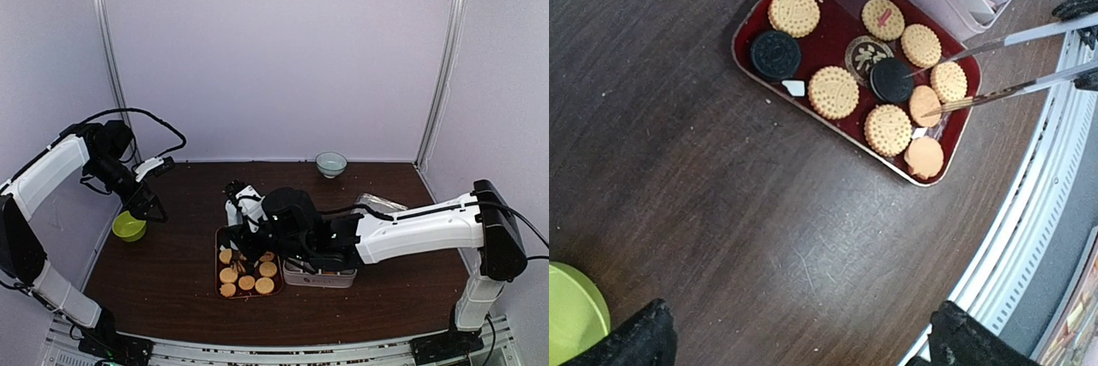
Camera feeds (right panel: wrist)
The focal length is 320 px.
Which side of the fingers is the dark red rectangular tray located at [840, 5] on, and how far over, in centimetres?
That's 3.7 centimetres to the right.
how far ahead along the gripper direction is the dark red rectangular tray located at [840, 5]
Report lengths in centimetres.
Around 27.4 centimetres forward.
